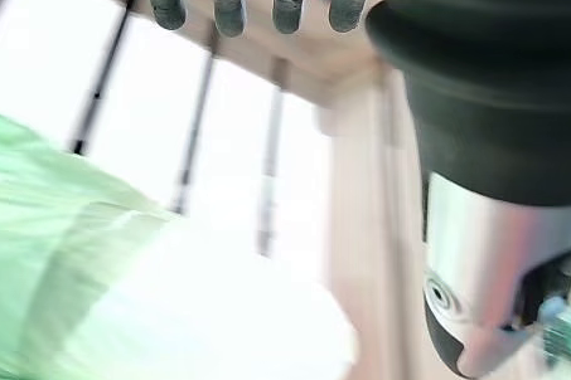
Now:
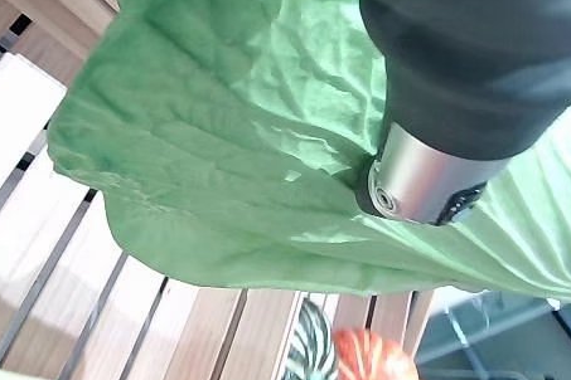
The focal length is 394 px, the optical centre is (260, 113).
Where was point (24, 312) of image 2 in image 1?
hidden
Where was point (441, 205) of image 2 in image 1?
on the gripper
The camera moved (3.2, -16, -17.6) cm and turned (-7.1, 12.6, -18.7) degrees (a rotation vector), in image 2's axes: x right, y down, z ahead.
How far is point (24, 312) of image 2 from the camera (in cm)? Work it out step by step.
In image 1: hidden, so can't triangulate
Depth ≈ 38.1 cm
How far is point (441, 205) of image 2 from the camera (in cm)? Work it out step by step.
In image 1: it moves with the camera, so can't triangulate
Depth ≈ 8.7 cm
